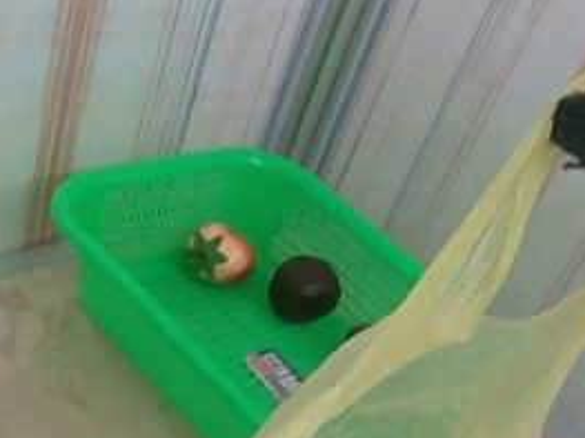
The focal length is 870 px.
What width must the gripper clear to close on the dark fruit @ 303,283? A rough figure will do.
61mm
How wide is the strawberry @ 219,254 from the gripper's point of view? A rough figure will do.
59mm
